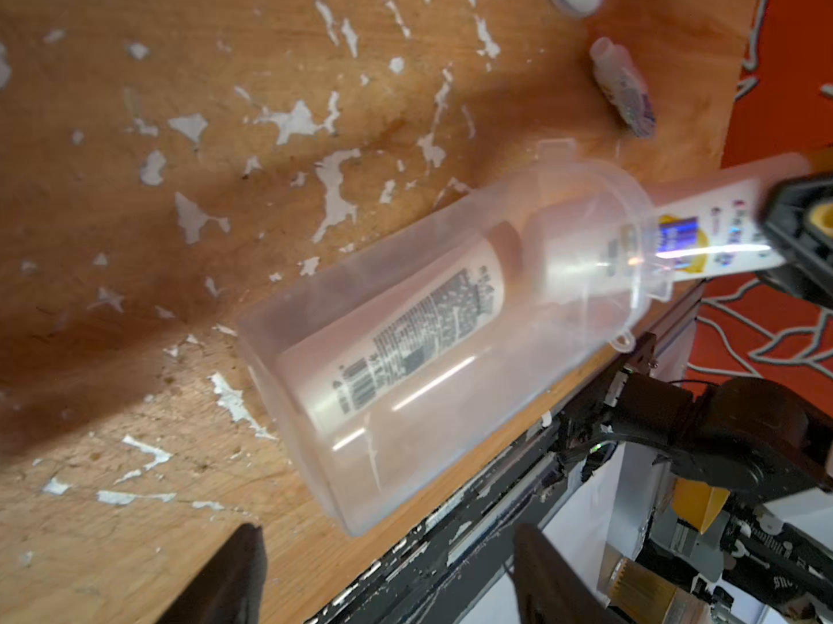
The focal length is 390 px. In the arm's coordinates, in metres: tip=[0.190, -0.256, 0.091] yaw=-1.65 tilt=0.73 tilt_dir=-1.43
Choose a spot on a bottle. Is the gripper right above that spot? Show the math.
Bottle: pixel (726, 199)
Going straight down, the gripper lands at: (260, 415)
Error right in the image: about 0.159 m
Error up in the image: about 0.073 m
Image right, in the arm's axes = (cos(yaw), sin(yaw)) = (cos(-1.65), sin(-1.65)) = (-0.079, -0.997)
Image up, in the arm's axes = (-sin(yaw), cos(yaw)) = (0.997, -0.079)
Move = error right * image right + error up * image up = 0.159 * (-0.079, -0.997) + 0.073 * (0.997, -0.079) = (0.060, -0.164) m
New position = tip + move = (0.190, -0.256) + (0.060, -0.164) = (0.250, -0.420) m
Distance to move = sqrt(0.060^2 + (-0.164)^2) = 0.175 m
Lined up (within 0.02 m)? 0.175 >= 0.02, so no
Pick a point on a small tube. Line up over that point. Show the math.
Small tube: pixel (621, 88)
Going straight down, the gripper lands at: (260, 415)
Error right in the image: about 0.239 m
Error up in the image: about 0.131 m
Image right, in the arm's axes = (cos(yaw), sin(yaw)) = (cos(-1.65), sin(-1.65)) = (-0.079, -0.997)
Image up, in the arm's axes = (-sin(yaw), cos(yaw)) = (0.997, -0.079)
Move = error right * image right + error up * image up = 0.239 * (-0.079, -0.997) + 0.131 * (0.997, -0.079) = (0.112, -0.249) m
New position = tip + move = (0.190, -0.256) + (0.112, -0.249) = (0.302, -0.505) m
Distance to move = sqrt(0.112^2 + (-0.249)^2) = 0.273 m
Lined up before the move (within 0.02 m)? 0.273 >= 0.02, so no
